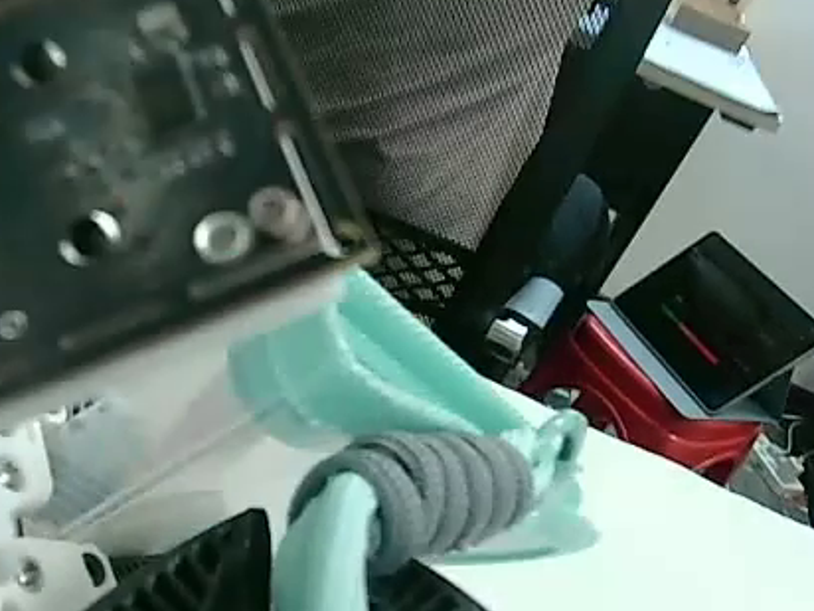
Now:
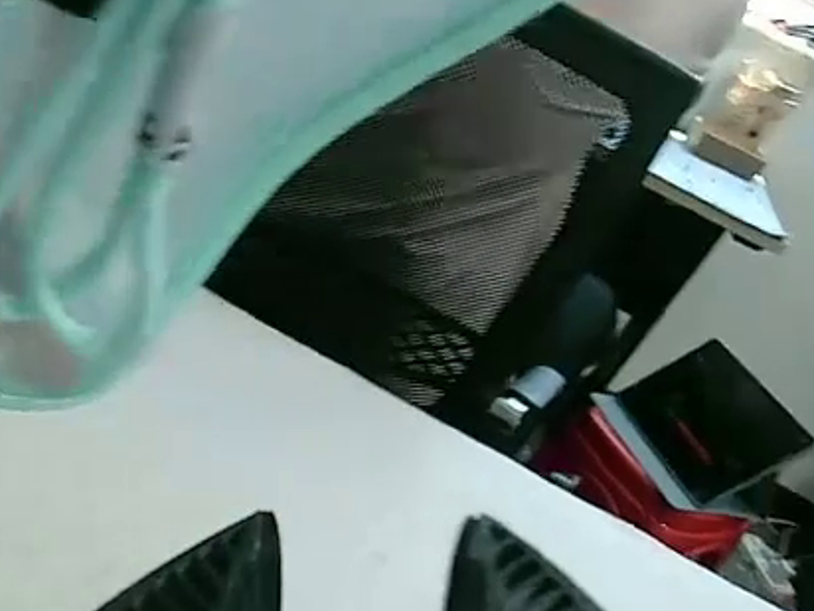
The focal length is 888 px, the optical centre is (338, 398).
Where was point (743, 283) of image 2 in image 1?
[735, 169]
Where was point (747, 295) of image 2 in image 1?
[739, 181]
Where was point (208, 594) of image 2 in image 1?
on the gripper
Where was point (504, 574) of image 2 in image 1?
on the gripper
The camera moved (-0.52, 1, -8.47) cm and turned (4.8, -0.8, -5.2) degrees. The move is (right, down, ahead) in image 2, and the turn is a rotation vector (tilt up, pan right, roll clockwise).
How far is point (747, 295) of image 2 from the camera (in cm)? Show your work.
Match in image 1: (739, 181)
Lens distortion: small
Without the rotation = (739, 181) rotated by (-4.8, 0.8, 5.2) degrees = (762, 294)
Shift in x = 762 − 747 = 15 px
Pixels from centre = 762 − 338 = 424 px
Depth = (focal length × move right − pixels from centre × move ahead) ÷ shift = (888 × (-0.52) − 424 × (-8.47)) ÷ 15 = (-461.76 − (-3591.28)) ÷ 15 = 3129.52 ÷ 15 = 208.6 cm
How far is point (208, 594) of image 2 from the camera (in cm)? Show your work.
Match in image 1: it moves with the camera, so can't triangulate
Depth ≈ 11.2 cm
